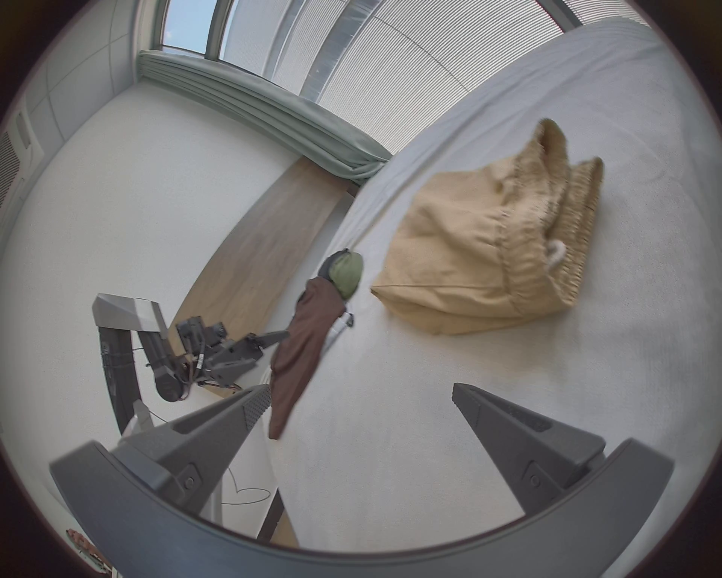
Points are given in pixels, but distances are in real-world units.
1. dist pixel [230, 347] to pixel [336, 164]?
about 1211 mm
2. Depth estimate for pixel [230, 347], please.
about 263 mm
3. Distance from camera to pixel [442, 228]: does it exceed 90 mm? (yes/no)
yes
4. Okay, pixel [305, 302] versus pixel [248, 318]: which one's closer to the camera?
pixel [305, 302]
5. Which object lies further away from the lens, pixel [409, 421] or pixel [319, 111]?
pixel [319, 111]
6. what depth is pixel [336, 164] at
about 1096 mm
